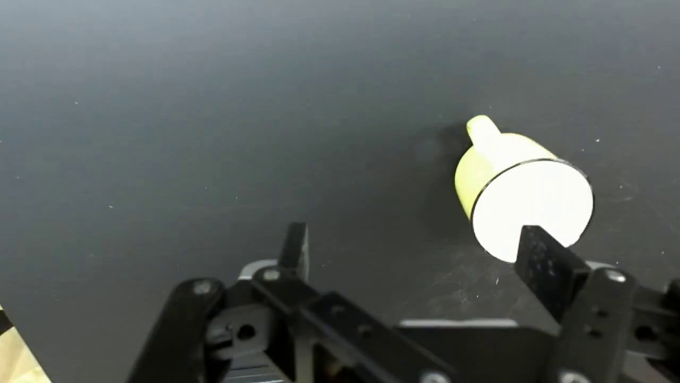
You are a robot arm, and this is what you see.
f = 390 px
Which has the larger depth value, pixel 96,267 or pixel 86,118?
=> pixel 96,267
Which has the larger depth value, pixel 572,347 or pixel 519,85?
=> pixel 519,85
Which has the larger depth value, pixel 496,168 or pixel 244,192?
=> pixel 244,192
